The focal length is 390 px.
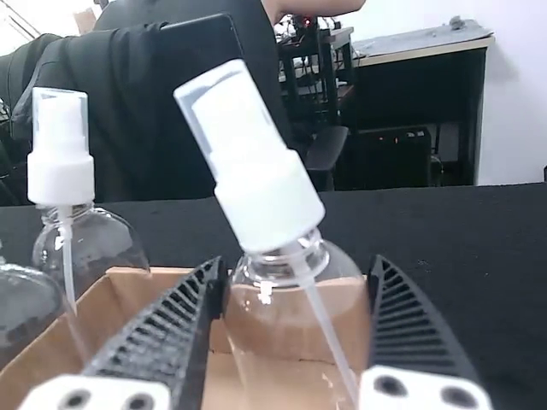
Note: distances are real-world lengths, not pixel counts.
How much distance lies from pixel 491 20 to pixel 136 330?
1667 mm

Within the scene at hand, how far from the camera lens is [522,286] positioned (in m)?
0.21

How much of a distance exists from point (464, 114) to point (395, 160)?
1.006ft

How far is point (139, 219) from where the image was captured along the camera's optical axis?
14.95 inches

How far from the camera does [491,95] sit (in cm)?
145.4

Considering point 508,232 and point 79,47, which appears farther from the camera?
point 79,47

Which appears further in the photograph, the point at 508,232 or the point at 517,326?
the point at 508,232

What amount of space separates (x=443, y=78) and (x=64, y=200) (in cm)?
156.5

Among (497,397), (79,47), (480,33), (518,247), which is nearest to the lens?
(497,397)

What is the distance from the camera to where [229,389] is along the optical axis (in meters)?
0.19

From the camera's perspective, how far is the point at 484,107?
1.48 metres

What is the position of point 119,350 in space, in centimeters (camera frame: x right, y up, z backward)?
(-3.3, -3.3, -8.6)

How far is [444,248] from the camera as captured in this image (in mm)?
247

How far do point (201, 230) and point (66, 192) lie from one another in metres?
0.19

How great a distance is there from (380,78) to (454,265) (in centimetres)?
137.8

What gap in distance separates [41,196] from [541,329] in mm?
227

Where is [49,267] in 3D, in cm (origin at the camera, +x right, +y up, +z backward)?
(-9.0, -2.7, -16.1)

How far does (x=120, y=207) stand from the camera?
0.41 m

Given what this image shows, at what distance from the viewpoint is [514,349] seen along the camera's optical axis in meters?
0.18

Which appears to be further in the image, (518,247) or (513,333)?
(518,247)

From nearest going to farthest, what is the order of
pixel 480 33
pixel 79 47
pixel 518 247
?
pixel 518 247 → pixel 79 47 → pixel 480 33

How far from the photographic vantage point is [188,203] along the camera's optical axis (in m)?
0.39

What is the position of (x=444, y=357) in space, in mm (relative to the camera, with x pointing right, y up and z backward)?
(37, -33, -83)
